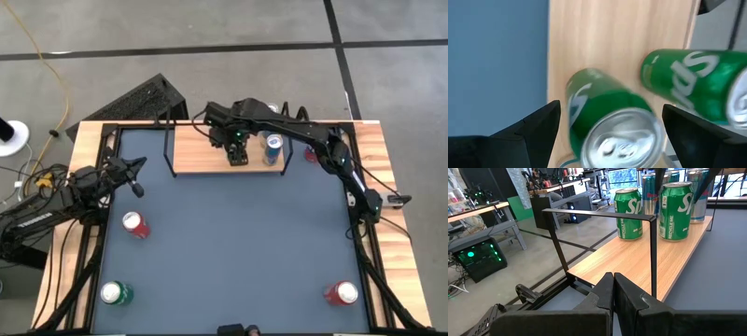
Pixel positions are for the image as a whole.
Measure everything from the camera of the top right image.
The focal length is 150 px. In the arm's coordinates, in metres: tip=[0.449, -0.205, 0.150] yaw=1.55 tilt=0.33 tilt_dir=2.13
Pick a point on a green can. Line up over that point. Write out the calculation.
Green can: pixel (611, 123)
Going straight down, the gripper lands at: (613, 109)
Error right in the image ≈ -0.006 m
Error up in the image ≈ -0.004 m
Image right, in the arm's axes = (cos(yaw), sin(yaw)) = (cos(1.55), sin(1.55)) = (0.021, 1.000)
Image up, in the arm's axes = (-sin(yaw), cos(yaw)) = (-1.000, 0.021)
Move = error right × image right + error up × image up = -0.006 × (0.021, 1.000) + (-0.004) × (-1.000, 0.021) = (0.004, -0.006) m
Goal = tip + move = (0.449, -0.205) + (0.004, -0.006) = (0.453, -0.211) m
Distance to move = √(0.004² + (-0.006)²) = 0.007 m
Lined up before the move (within 0.02 m)? 0.007 < 0.02, so yes
